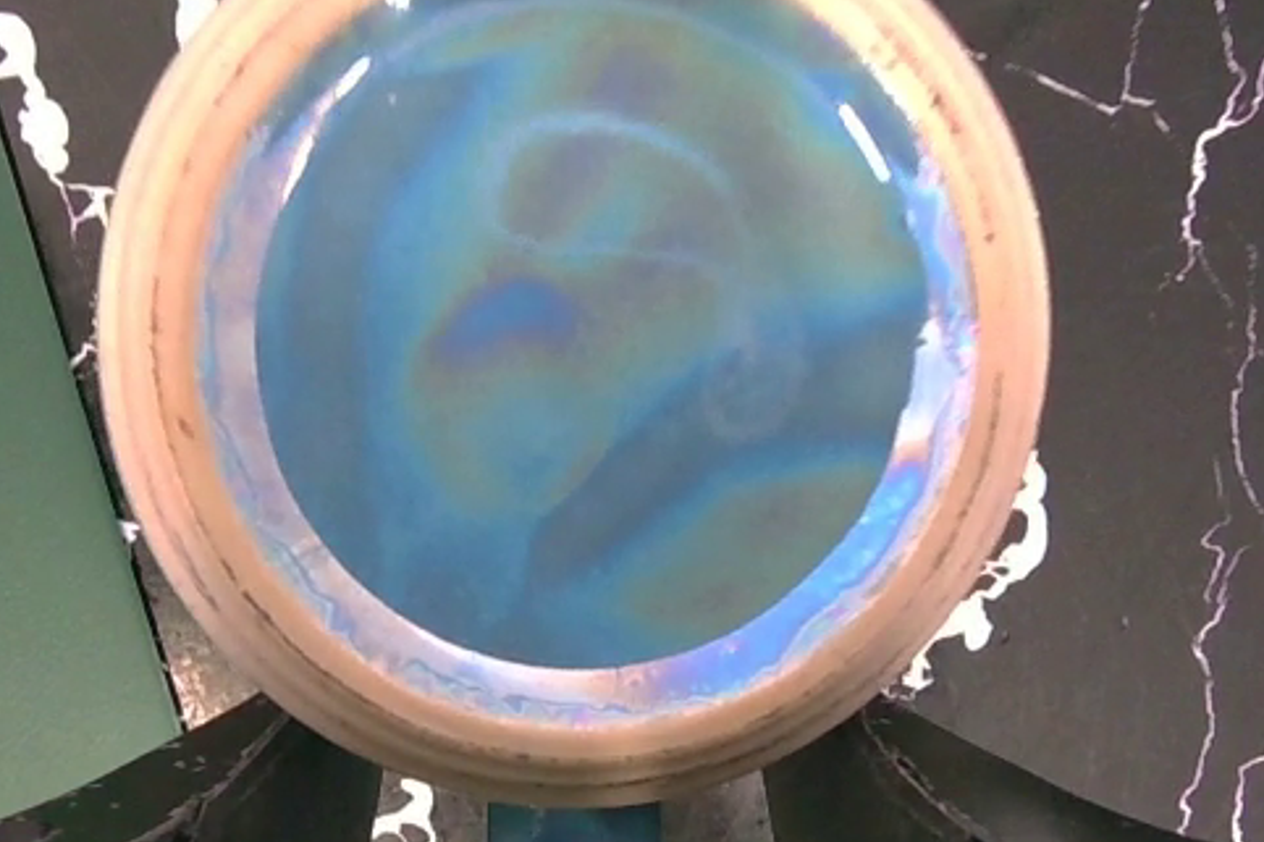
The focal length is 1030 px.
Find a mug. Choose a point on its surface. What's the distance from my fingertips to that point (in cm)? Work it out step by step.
Where the fingertips would meet: pixel (569, 649), depth ~ 14.9 cm
Mug: pixel (575, 295), depth ~ 8.5 cm
Forward = object depth - fingertip depth = 8.5 - 14.9 = -6.4 cm
Right of the fingertips ~ 0.1 cm
Down from the fingertips ~ -3.8 cm
Straight-line distance = sqrt(forward**2 + right**2 + down**2) = sqrt((-6.4)**2 + 0.1**2 + (-3.8)**2) = 7.4 cm
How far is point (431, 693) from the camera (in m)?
0.09
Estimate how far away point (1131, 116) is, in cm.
19.9
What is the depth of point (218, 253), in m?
0.08
